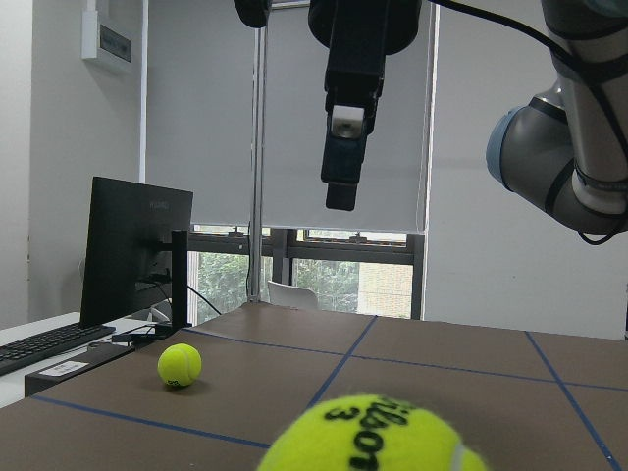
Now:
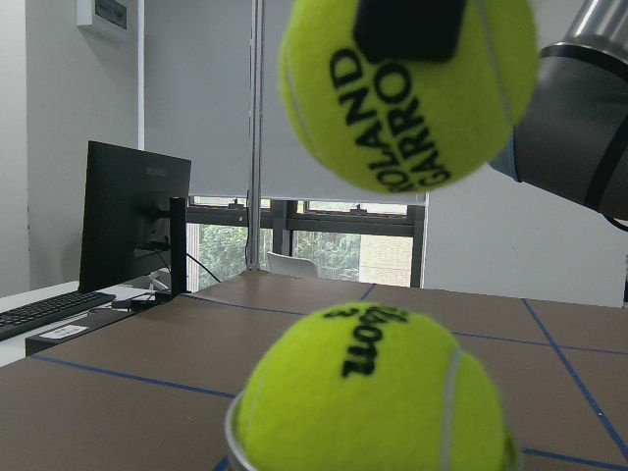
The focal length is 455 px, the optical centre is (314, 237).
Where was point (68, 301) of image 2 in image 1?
[67, 334]
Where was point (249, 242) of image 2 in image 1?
[250, 273]
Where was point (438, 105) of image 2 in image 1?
moved
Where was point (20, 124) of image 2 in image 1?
[23, 154]
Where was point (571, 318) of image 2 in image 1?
[575, 352]
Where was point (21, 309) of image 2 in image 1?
[20, 343]
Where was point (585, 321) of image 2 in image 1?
[589, 355]
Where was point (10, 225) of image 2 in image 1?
[10, 254]
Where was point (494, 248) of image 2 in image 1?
[494, 277]
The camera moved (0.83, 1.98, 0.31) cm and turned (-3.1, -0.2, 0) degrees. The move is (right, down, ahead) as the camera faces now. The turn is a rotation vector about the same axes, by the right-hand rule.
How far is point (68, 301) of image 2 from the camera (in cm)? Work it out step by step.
In image 1: (67, 334)
Lens distortion: small
Corrected for the turn = (67, 334) rotated by (3.1, 0.2, 0) degrees = (71, 308)
Shift in y = 308 - 301 = 7 px, too small to triangulate
Depth by eye ≈ 131.3 cm
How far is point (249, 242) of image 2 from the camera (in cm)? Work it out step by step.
In image 1: (250, 273)
Lens distortion: small
Corrected for the turn = (250, 273) rotated by (3.1, 0.2, 0) degrees = (252, 248)
Shift in y = 248 - 242 = 6 px, too small to triangulate
Depth by eye ≈ 143.3 cm
